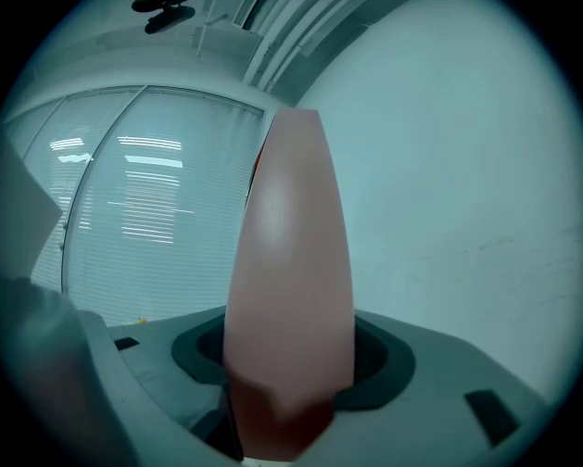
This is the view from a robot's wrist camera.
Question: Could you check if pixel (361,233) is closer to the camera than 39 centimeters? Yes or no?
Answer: No.

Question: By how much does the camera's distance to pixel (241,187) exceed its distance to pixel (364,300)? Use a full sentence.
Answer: From the camera, pixel (241,187) is more distant than pixel (364,300) by 38.8 centimeters.

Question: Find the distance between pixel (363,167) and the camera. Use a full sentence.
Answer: Pixel (363,167) has a depth from the camera of 51.2 centimeters.

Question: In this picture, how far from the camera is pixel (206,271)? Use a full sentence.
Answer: Pixel (206,271) lies at roughly 64.0 centimeters from the camera.

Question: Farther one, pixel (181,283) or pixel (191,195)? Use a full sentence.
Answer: Of the pair pixel (181,283) and pixel (191,195), the one farther out is pixel (191,195).

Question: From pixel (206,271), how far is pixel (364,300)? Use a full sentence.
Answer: The straight-line distance between pixel (206,271) and pixel (364,300) is 72.7 centimeters.

